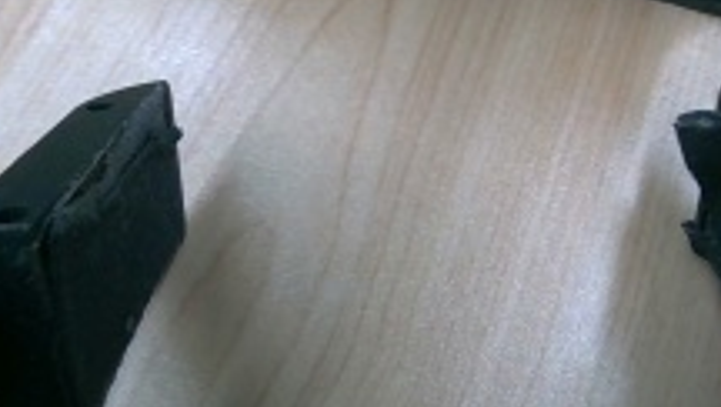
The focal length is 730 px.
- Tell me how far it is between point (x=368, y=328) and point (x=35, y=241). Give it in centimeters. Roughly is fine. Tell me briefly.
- Taking depth into account, point (x=368, y=328) and point (x=35, y=241) are 5 cm apart.
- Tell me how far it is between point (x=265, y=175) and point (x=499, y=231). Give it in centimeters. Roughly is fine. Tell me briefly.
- Taking depth into account, point (x=265, y=175) and point (x=499, y=231) are 4 cm apart.
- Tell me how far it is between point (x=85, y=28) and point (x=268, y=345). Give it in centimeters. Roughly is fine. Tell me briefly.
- Taking depth into account, point (x=85, y=28) and point (x=268, y=345) are 6 cm apart.
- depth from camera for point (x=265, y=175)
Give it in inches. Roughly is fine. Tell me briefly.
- From the viewpoint of this photo, point (x=265, y=175) is 4 in away.
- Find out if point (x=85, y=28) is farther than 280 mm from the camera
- no
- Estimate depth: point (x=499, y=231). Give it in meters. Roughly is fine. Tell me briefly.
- The camera is separated from point (x=499, y=231) by 0.10 m.
